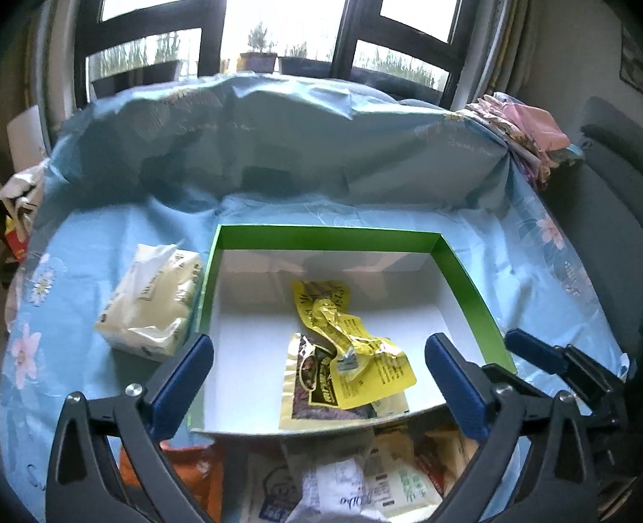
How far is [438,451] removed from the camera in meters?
0.17

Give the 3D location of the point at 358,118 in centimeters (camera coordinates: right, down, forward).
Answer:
(7.2, -27.7, 43.6)

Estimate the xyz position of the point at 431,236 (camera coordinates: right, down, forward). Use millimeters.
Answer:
(140, -32, 303)

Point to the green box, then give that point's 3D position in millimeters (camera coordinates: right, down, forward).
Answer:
[329, 237], at (9, -27, 285)

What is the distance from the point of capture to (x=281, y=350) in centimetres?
23.9

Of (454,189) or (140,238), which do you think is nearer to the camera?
(140,238)

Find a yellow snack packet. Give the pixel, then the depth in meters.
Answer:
(354, 345), 0.216 meters

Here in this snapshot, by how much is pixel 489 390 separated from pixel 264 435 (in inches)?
5.10

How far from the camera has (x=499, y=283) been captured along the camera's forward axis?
1.141ft

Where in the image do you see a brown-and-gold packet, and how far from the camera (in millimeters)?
(317, 386), 196 millimeters

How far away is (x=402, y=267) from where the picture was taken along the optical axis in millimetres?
336

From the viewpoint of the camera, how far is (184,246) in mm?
302

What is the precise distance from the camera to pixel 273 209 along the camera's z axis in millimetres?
399

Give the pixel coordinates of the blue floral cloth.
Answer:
(92, 249)

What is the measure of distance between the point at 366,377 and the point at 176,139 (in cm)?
47.5

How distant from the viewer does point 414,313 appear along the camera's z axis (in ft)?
0.97

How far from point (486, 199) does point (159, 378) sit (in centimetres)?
68.0

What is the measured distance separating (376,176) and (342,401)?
41.4 cm

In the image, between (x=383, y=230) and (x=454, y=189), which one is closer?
(x=383, y=230)

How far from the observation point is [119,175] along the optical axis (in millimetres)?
363

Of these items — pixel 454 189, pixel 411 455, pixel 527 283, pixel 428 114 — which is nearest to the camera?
pixel 411 455
